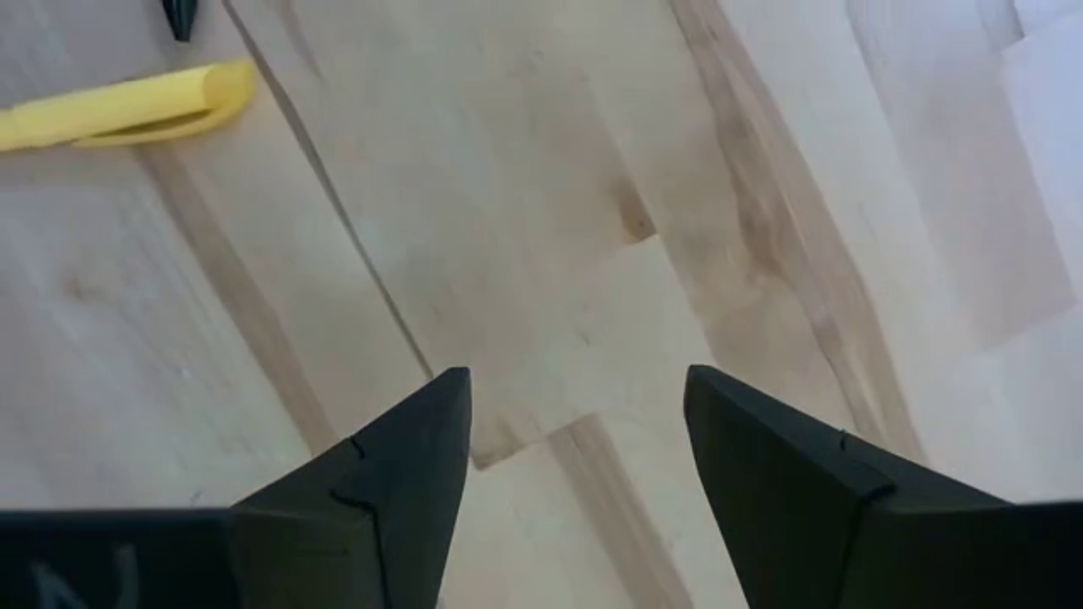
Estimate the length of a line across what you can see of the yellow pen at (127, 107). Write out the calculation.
Physical size ≈ 1.6 cm
Edges: (122, 83), (135, 144)
Size in the image = sqrt((135 - 122)^2 + (144 - 83)^2) = 62 px
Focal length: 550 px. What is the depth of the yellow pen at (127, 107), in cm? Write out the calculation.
Distance from the camera = focal length * physical size / size in the image = 550 * 1.6 / 62 = 14.2 cm
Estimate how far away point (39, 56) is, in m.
0.152
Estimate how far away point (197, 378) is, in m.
0.168
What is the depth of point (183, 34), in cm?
15.3
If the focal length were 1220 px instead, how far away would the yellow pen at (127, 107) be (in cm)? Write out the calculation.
Distance from the camera = focal length * physical size / size in the image = 1220 * 1.6 / 62 = 31.5 cm
